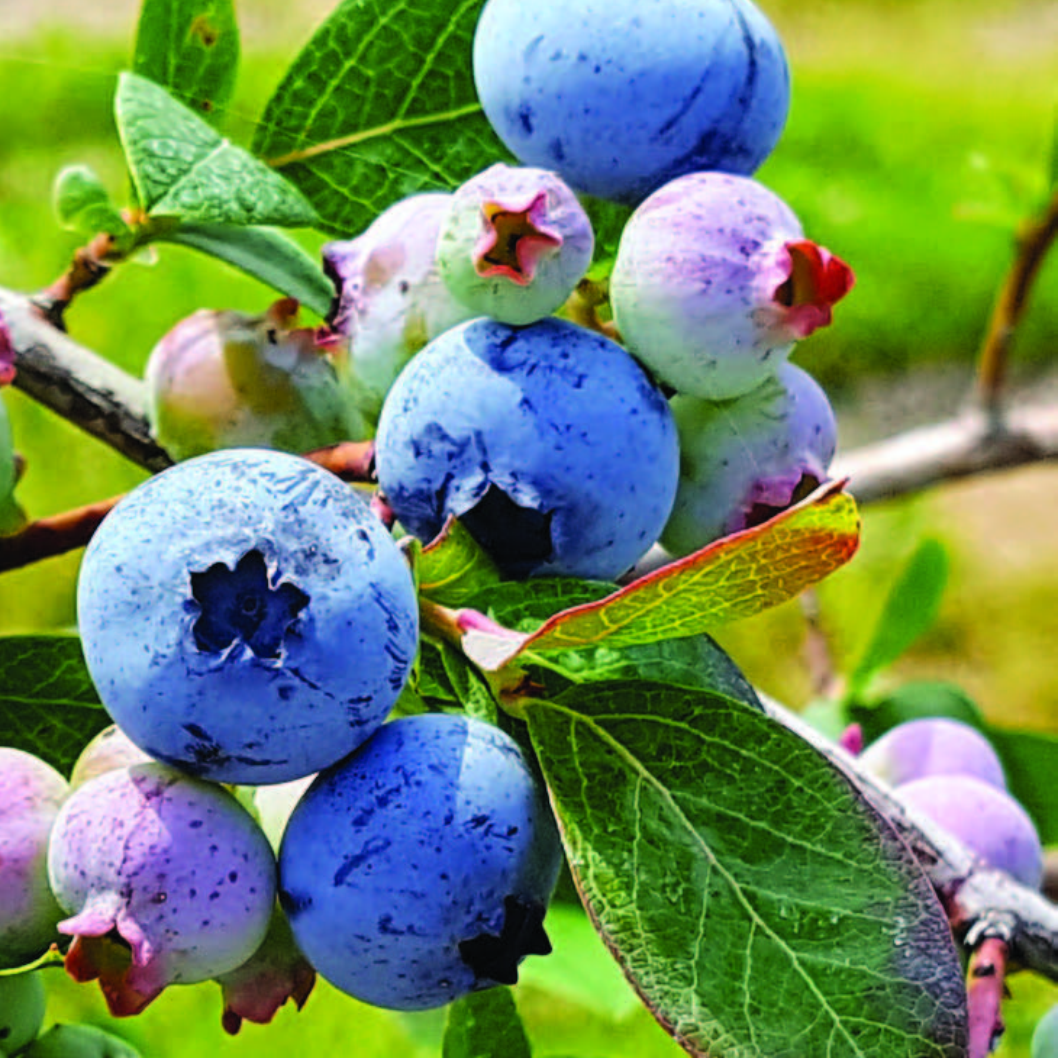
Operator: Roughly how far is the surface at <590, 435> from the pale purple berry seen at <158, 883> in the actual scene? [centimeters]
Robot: around 3.0 cm
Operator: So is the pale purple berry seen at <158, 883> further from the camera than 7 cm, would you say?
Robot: yes
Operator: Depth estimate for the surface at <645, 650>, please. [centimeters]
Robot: around 12.9 cm
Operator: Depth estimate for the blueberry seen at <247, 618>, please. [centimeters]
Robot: around 11.7 cm
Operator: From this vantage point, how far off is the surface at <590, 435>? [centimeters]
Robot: around 12.6 cm
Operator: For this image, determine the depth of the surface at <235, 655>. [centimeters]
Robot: around 11.6 cm
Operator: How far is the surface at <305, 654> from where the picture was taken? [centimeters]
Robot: around 11.6 cm
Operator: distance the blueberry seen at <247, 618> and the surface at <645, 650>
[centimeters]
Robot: around 2.3 cm
